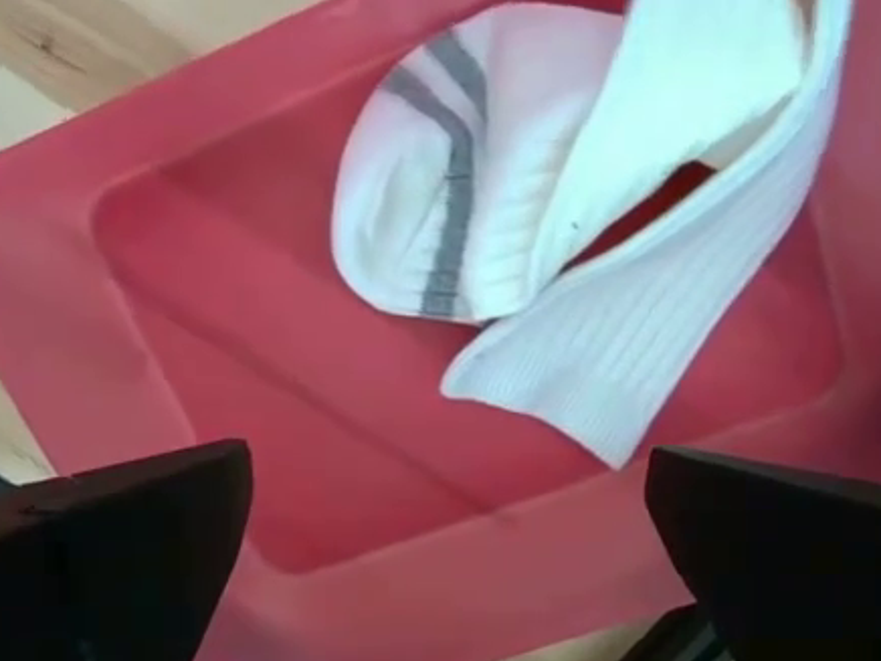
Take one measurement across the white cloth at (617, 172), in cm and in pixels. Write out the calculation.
Actual size ≈ 12.6 cm
Opposite edges: (428, 43), (757, 268)
Apparent size = √((757 - 428)² + (268 - 43)²) = 399 px
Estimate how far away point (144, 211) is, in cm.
22.7
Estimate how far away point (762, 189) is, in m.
0.185
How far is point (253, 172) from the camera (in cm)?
22.2
